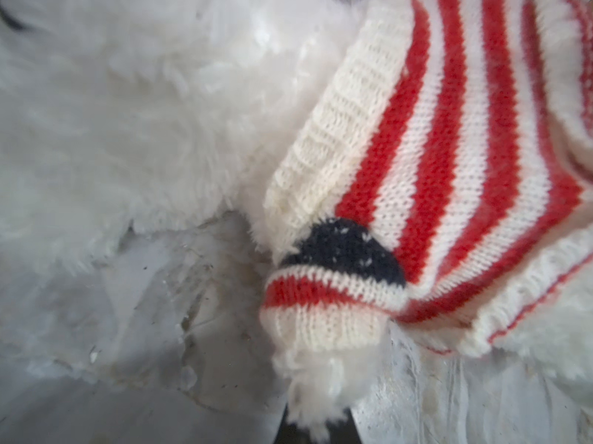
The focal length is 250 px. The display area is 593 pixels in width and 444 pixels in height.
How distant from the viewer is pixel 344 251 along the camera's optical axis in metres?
0.068

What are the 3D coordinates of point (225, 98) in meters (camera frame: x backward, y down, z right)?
(-0.073, -0.032, -0.019)

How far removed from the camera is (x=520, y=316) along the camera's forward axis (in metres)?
0.065

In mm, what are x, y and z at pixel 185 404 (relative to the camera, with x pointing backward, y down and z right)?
(-103, 70, -45)

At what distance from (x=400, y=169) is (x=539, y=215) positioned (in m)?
0.041

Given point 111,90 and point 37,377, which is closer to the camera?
point 111,90

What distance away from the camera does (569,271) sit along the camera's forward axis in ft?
0.204

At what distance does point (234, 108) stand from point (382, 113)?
42 millimetres

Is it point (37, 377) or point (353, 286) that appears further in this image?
point (37, 377)

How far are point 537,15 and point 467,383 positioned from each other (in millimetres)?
164

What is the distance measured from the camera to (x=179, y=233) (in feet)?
0.413

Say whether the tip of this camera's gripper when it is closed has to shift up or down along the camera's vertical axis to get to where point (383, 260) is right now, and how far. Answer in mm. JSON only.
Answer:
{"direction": "up", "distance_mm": 45}

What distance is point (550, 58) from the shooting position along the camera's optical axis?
77 millimetres

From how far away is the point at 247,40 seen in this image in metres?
0.068

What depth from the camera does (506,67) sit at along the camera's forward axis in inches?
3.10

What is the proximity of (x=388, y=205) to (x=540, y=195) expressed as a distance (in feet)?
0.145

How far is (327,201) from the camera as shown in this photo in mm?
72

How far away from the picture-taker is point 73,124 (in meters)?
0.070

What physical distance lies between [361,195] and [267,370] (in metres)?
0.090

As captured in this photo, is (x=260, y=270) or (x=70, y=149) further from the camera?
(x=260, y=270)

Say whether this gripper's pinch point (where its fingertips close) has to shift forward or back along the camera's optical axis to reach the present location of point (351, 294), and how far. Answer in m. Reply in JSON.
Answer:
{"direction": "back", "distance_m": 0.026}

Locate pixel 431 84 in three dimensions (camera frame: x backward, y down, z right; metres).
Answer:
(-0.073, -0.038, 0.041)

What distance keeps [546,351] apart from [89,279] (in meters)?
0.166

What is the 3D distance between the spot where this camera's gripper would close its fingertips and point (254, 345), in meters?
0.036

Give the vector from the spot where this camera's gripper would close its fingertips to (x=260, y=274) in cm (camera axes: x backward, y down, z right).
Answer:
(-3.7, -3.0, -2.4)
